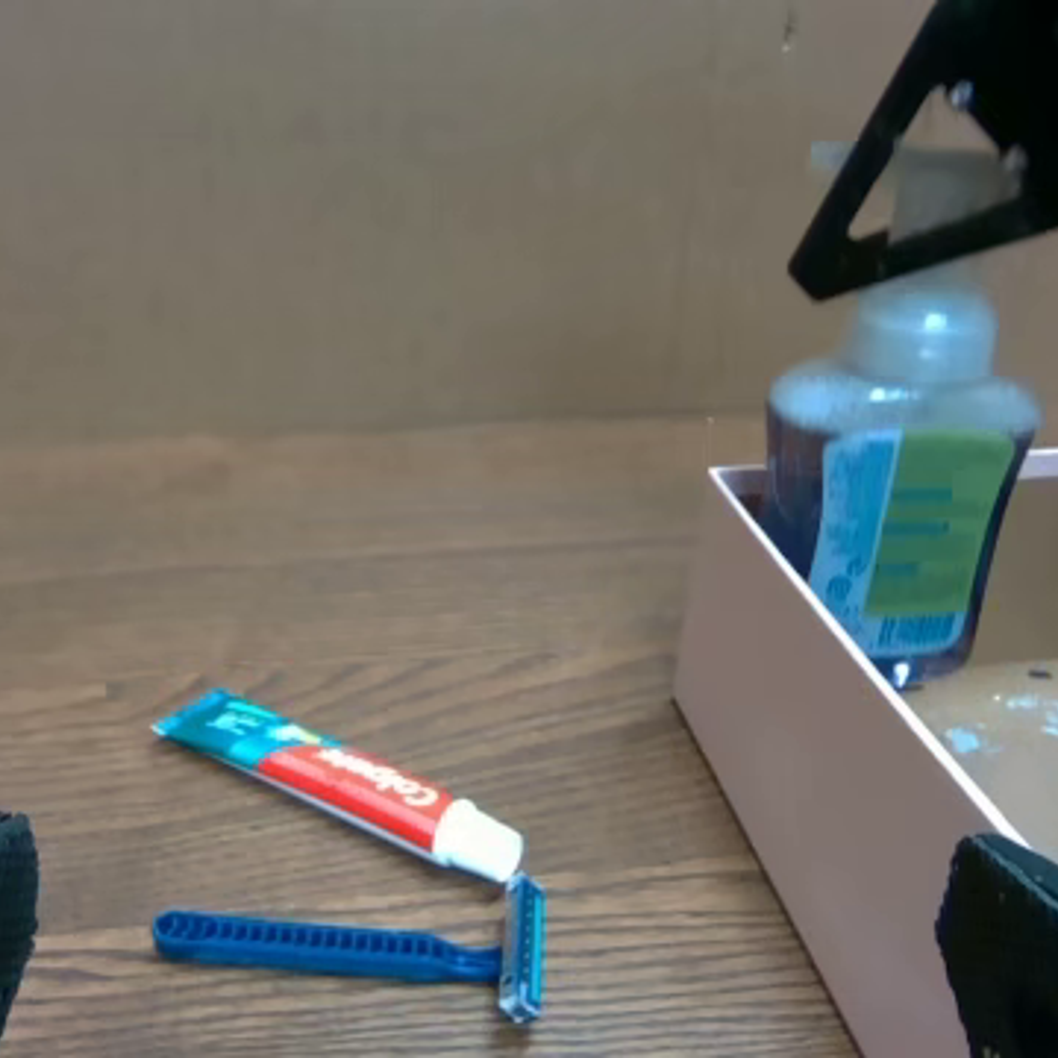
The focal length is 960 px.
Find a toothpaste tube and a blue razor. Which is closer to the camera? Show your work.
Toothpaste tube: pixel (230, 730), depth ~ 34.6 cm
Blue razor: pixel (198, 938), depth ~ 27.2 cm
Comparison: 27.2 < 34.6
Closer: blue razor
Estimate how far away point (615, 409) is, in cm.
63.8
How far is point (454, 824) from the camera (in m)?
0.300
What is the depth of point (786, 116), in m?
0.559
